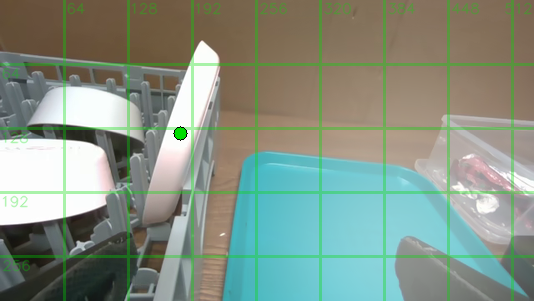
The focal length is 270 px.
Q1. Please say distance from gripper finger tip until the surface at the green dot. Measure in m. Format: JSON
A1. {"value_m": 0.124}

